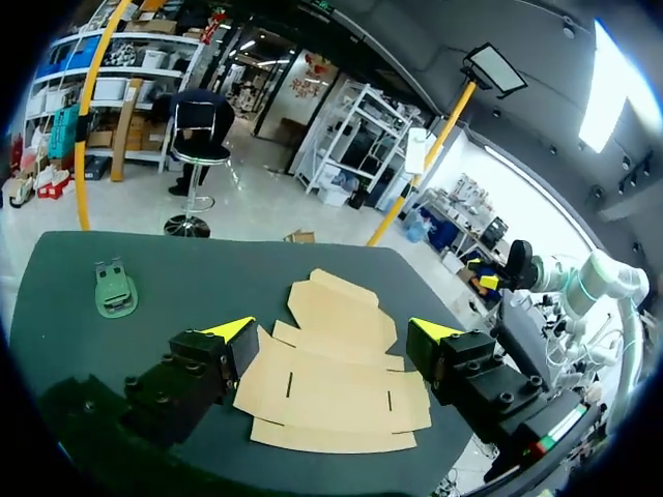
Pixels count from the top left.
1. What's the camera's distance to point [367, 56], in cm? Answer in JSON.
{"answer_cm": 264.9}
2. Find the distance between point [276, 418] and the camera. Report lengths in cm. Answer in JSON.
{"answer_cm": 21.5}
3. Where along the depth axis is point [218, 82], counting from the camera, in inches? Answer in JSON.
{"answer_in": 81.7}
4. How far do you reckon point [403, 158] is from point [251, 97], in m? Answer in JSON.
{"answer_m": 3.190}
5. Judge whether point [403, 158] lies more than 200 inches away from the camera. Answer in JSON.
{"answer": false}
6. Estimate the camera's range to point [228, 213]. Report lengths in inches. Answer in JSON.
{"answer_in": 71.9}
